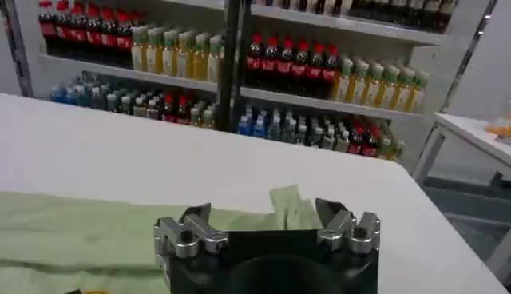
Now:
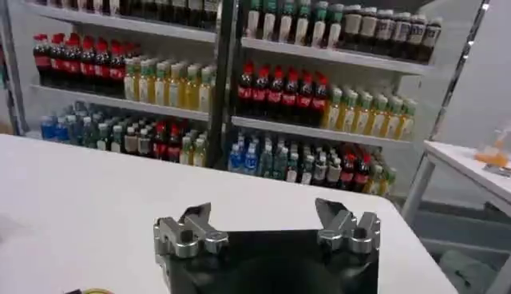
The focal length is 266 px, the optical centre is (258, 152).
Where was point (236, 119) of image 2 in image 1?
[245, 90]
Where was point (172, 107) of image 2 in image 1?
[180, 77]
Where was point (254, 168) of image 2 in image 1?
hidden
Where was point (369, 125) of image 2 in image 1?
[379, 97]
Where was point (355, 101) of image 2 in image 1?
[366, 73]
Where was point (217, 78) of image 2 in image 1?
[226, 48]
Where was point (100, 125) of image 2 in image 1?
[108, 96]
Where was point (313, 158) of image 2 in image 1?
[321, 130]
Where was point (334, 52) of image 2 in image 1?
[347, 20]
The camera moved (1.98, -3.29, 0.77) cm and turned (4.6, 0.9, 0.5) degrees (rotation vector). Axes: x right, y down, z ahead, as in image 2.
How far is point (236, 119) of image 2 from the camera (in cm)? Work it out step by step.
Match in image 1: (245, 90)
Lens distortion: small
Without the rotation = (245, 90) rotated by (-4.6, -0.9, -0.5) degrees = (241, 112)
Parallax in y = 112 - 119 = -7 px, too small to triangulate
Depth by eye ≈ 124.1 cm
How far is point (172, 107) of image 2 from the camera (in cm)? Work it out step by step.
Match in image 1: (180, 77)
Lens distortion: small
Without the rotation = (180, 77) rotated by (-4.6, -0.9, -0.5) degrees = (176, 100)
Parallax in y = 100 - 107 = -7 px, too small to triangulate
Depth by eye ≈ 127.4 cm
